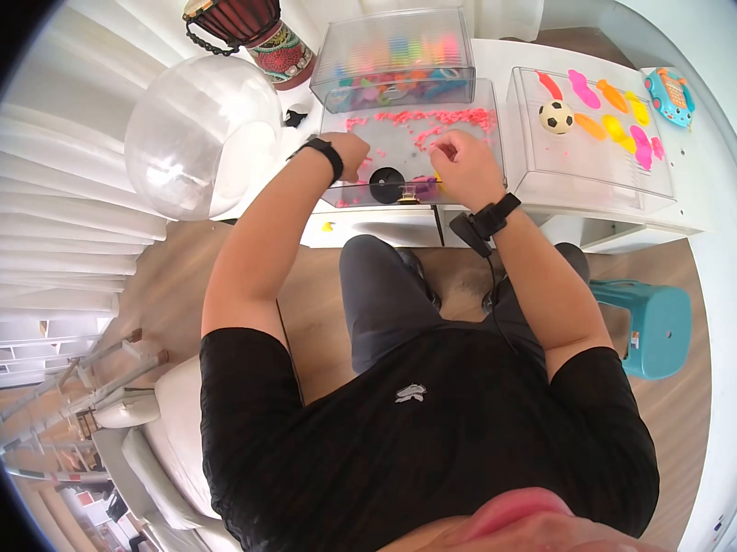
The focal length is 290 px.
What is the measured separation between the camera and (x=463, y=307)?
3.576 ft

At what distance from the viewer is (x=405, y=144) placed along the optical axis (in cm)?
54.1

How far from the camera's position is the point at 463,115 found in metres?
0.51

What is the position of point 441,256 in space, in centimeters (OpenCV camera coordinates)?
(30.6, -8.4, 117.2)

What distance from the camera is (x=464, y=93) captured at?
0.50 m

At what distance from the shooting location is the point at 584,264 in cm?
57.1

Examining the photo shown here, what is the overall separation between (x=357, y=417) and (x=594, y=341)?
310 millimetres

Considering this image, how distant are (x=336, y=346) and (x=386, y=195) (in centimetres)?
98.3

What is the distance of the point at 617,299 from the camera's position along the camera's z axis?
65.4 centimetres

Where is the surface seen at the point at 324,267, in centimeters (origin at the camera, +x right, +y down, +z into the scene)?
(-20.5, -4.1, 132.2)

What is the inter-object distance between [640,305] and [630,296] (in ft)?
0.17

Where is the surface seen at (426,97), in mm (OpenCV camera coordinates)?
(118, -399, 531)

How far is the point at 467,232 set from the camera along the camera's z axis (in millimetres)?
384

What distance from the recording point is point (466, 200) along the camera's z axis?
0.34 meters

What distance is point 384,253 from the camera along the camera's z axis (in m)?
0.70

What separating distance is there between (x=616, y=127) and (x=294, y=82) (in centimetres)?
75.5

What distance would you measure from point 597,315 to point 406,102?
22.00 inches
